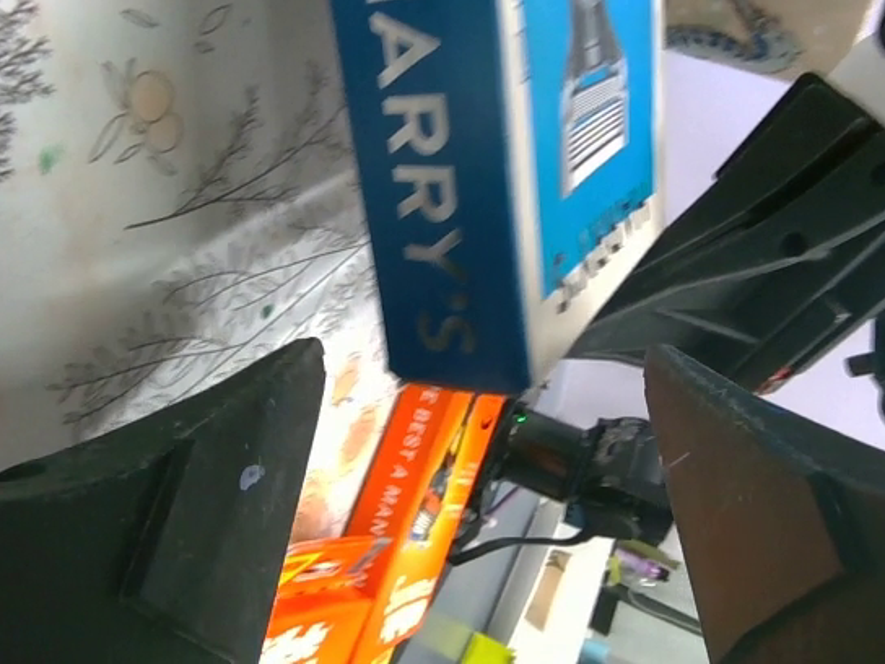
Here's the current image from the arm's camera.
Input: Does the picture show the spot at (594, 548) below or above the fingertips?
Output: below
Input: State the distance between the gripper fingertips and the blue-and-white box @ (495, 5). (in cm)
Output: 7.9
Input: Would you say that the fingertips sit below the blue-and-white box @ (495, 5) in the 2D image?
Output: yes
